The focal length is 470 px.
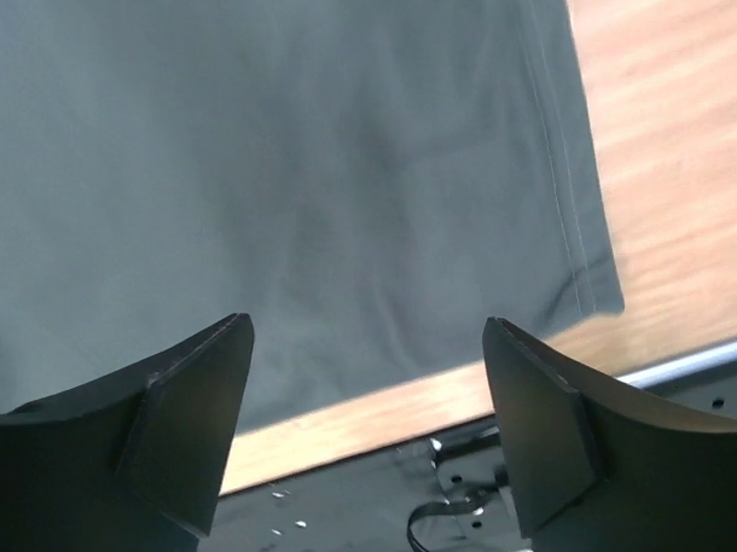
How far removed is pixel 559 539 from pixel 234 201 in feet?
0.559

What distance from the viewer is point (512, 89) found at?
0.184m

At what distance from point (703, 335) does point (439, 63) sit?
185mm

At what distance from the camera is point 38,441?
0.056 meters

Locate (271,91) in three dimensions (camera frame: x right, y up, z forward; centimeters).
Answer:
(-3.8, 7.3, 18.6)

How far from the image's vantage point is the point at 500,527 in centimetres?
27.6

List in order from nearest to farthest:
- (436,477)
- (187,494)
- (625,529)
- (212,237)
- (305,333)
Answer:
(625,529)
(187,494)
(212,237)
(305,333)
(436,477)

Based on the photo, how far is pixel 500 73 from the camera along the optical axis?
0.182 metres

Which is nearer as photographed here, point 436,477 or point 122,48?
point 122,48

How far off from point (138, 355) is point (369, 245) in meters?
0.131

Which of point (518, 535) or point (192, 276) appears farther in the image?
point (518, 535)

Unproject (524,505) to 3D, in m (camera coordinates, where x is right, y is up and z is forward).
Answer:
(0.037, -0.054, 0.110)

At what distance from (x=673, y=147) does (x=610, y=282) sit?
0.063 m

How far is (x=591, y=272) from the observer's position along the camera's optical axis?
218 mm

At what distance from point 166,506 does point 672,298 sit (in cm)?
22.9

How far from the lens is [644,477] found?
0.061m

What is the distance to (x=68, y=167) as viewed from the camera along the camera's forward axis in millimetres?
199

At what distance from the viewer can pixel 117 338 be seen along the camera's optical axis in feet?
0.771

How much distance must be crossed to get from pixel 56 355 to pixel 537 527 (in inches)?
9.43

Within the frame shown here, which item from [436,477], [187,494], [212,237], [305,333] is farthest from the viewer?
[436,477]

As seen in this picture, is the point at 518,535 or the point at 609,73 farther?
the point at 518,535

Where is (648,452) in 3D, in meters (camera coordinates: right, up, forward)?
(0.036, -0.023, 0.061)

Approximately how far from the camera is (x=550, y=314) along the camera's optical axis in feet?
0.746
